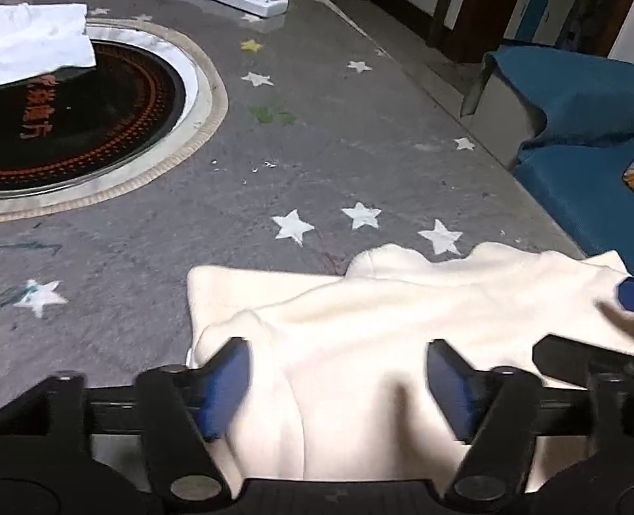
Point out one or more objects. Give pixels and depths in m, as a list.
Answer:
- grey star-patterned table [310,137]: 0.349 m
- folded white cloth [35,45]: 0.376 m
- cream garment [402,333]: 0.204 m
- round black hotplate [41,117]: 0.315 m

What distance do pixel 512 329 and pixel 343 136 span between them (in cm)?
20.0

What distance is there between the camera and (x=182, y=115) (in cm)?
34.1

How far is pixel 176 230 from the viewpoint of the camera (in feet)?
0.853

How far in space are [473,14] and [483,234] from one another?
90.28 inches

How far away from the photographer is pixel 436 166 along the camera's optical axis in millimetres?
355

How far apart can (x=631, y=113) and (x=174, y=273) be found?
1365 mm

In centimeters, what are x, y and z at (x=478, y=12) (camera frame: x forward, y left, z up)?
(214.1, -80.8, 123.4)

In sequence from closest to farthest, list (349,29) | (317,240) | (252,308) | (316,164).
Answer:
(252,308) < (317,240) < (316,164) < (349,29)

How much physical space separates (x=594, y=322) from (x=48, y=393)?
0.830 ft

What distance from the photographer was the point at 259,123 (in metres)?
0.348

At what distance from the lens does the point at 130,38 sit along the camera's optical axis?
1.382ft

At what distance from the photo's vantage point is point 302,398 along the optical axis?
0.606ft

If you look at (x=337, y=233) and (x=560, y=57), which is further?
(x=560, y=57)

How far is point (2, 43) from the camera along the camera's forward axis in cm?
36.7

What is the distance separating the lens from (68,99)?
0.337 metres

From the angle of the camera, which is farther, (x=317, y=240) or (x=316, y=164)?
(x=316, y=164)

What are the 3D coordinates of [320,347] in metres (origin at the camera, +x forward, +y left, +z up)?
(0.198, -0.001, -0.037)
